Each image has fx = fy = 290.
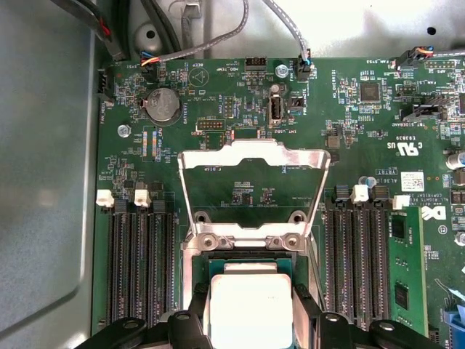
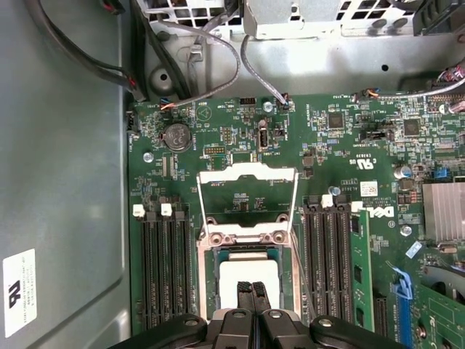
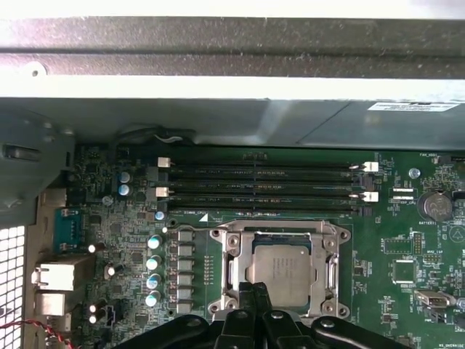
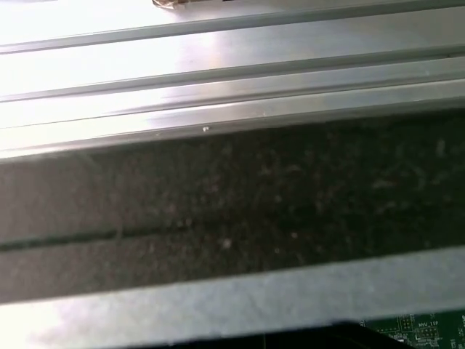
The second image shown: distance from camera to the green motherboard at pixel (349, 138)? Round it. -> About 22 centimetres from the camera.
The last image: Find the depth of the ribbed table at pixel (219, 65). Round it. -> 21 centimetres or so.
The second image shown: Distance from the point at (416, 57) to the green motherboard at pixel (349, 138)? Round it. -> Best guess: 10 centimetres.
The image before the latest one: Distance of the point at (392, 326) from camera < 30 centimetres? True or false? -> True
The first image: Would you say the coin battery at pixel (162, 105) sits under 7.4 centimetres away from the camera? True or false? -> False
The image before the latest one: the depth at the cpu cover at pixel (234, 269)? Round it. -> I'd estimate 20 centimetres.
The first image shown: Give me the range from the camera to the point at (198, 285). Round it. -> Looks like 15 centimetres.
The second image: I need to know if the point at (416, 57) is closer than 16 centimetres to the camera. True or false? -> False
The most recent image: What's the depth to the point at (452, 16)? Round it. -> Estimated at 21 centimetres.
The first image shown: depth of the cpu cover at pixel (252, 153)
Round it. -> About 17 centimetres.
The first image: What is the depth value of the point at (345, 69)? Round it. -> I'd say 17 centimetres.
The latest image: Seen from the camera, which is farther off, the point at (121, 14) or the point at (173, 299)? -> The point at (121, 14) is deeper.
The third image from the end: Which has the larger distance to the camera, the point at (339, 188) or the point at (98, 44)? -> Probably the point at (339, 188).
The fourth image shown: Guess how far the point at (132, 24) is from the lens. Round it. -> 21 centimetres from the camera.
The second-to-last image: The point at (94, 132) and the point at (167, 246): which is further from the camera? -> That would be the point at (167, 246).
